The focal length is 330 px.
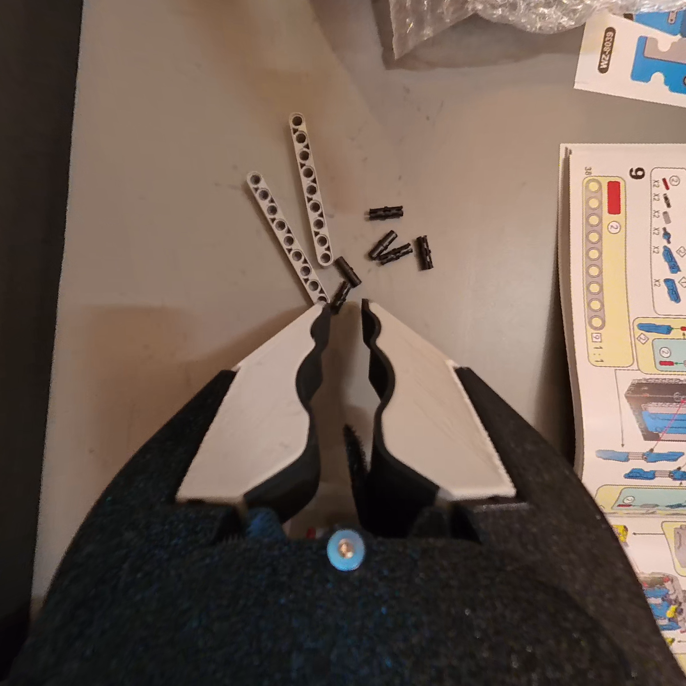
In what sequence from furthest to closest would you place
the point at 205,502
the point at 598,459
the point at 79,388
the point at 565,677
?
the point at 79,388 → the point at 598,459 → the point at 205,502 → the point at 565,677

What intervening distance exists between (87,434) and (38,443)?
21 mm

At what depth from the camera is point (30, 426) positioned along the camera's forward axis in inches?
6.29

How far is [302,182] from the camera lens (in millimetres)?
154

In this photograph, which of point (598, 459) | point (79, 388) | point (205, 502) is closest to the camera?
point (205, 502)

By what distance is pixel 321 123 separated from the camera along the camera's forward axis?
0.522 ft

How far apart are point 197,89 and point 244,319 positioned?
113mm

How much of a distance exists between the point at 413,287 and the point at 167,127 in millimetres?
142

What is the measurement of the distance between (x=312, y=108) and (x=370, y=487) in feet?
0.610

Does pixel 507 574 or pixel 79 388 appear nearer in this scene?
pixel 507 574

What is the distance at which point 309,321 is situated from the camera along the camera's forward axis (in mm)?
117

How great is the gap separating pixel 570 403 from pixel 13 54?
297mm

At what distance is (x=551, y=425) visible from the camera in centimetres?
16.4

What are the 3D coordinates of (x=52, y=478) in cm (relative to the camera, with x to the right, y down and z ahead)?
(-14.5, 6.7, 16.9)

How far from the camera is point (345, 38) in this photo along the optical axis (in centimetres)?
15.7

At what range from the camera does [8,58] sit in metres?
0.142

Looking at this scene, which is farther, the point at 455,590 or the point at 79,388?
the point at 79,388

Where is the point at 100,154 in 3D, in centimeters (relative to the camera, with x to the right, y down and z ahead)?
(-11.7, -9.1, 16.1)

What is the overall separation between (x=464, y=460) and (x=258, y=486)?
4.2 cm

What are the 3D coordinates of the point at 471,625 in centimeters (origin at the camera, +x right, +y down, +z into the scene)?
(1.7, 3.7, 4.4)

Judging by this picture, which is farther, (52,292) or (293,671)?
(52,292)

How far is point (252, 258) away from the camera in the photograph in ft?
0.534

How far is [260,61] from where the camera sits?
0.158m
